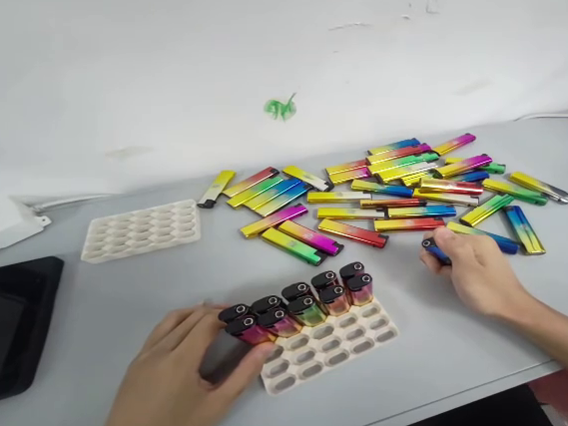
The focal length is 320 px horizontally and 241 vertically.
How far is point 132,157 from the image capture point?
448 millimetres

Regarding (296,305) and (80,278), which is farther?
(80,278)

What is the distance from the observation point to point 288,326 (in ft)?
0.95

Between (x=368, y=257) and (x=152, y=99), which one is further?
(x=152, y=99)

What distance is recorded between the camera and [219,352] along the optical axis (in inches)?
12.28

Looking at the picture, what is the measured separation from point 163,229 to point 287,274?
0.544 ft

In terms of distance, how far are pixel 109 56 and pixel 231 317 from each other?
13.74 inches

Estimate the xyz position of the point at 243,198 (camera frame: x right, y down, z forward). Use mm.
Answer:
(-45, -25, 421)

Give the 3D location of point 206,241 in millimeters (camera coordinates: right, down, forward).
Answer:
(-81, 42, 396)

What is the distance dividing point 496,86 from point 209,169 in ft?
1.44

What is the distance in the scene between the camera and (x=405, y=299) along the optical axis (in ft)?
0.97

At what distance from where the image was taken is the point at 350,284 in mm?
238

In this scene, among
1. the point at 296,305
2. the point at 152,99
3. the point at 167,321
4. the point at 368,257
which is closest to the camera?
the point at 296,305

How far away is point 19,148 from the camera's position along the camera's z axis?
1.463 ft

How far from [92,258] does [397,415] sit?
36.2 cm

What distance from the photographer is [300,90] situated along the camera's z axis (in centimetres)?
37.4

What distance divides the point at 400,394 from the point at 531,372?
11.1 cm

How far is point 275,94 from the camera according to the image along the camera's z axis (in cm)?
38.0

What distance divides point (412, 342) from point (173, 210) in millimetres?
331

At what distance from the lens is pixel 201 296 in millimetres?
353

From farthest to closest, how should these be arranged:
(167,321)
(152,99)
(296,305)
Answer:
(152,99) > (167,321) > (296,305)

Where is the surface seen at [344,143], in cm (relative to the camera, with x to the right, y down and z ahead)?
(8.8, -13.3, 44.8)
